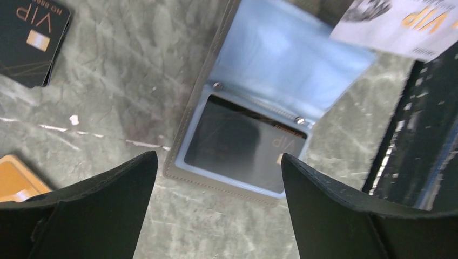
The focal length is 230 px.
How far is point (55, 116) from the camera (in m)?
0.162
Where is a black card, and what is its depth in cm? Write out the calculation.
Position in the image: (241, 142)
Opposite edges: (233, 178), (259, 113)
Size in the image = √((259 - 233)² + (178 - 113)²) = 70 px
Real size ≈ 5.4 cm
Distance = focal length × real size / size in the image = 230 × 5.4 / 70 = 17.7 cm
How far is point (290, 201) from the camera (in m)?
0.127
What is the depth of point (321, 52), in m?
0.153
